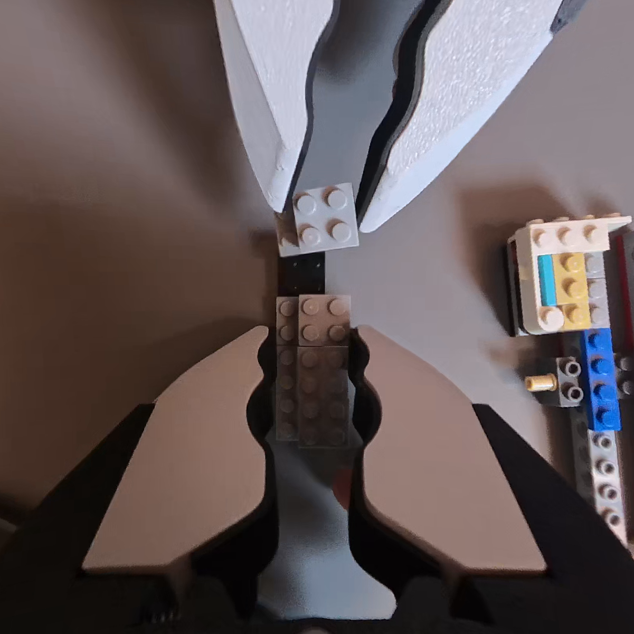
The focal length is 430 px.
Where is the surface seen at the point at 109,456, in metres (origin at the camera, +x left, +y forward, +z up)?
(0.040, 0.079, -0.027)

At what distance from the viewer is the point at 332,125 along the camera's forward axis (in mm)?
162

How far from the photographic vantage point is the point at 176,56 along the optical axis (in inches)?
6.51

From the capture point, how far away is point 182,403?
93 mm

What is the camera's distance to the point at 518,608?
0.178 ft

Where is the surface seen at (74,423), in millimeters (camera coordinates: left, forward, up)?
(87, 148, -39)

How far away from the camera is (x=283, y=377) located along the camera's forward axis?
0.137 m

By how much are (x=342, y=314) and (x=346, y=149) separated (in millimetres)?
66

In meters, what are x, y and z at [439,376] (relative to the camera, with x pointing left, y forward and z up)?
(-0.030, 0.102, -0.015)

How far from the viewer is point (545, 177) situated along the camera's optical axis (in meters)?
0.159

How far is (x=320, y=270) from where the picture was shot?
0.144 metres

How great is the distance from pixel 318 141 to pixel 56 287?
0.108 meters

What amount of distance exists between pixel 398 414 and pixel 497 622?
1.66 inches

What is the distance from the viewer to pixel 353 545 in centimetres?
7.4

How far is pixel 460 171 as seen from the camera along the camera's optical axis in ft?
0.522
